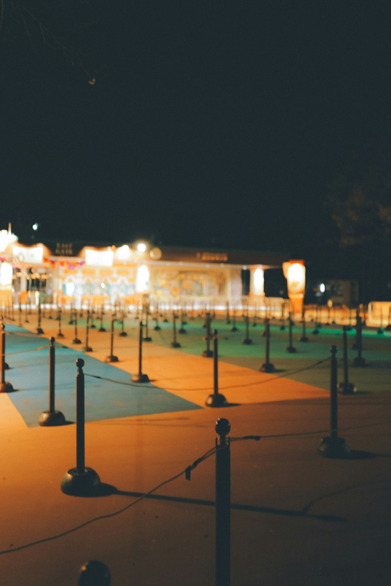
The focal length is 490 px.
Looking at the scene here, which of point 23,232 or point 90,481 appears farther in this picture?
point 23,232

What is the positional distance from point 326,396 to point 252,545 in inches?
201

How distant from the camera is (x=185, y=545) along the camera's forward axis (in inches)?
136

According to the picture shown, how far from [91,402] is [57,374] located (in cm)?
266

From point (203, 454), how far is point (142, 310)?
2021 cm

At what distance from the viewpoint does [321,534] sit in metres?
3.60

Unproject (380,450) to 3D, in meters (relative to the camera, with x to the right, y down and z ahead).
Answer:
(2.04, 1.74, 5.43)

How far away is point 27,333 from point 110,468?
14800 mm

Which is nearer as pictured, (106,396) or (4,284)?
(106,396)

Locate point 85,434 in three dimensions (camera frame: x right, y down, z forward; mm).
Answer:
(-1354, 1742, 6043)

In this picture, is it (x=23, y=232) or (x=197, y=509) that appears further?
(x=23, y=232)

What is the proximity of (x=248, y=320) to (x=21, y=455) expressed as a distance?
72.2 feet

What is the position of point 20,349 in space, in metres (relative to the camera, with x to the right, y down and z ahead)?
(-5.07, 1.64, 14.18)

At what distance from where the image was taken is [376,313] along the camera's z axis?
2792cm

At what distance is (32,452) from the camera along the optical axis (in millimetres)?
5365

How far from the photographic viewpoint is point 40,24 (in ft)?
21.1

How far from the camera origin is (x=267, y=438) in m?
5.87

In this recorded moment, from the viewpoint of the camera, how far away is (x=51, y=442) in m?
5.72

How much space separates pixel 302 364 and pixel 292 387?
2945 millimetres

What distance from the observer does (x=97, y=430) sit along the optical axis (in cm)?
617

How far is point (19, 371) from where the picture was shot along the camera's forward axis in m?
10.7

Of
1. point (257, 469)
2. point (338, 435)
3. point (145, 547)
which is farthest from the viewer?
point (338, 435)

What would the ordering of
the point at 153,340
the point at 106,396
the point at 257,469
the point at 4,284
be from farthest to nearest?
the point at 4,284 → the point at 153,340 → the point at 106,396 → the point at 257,469
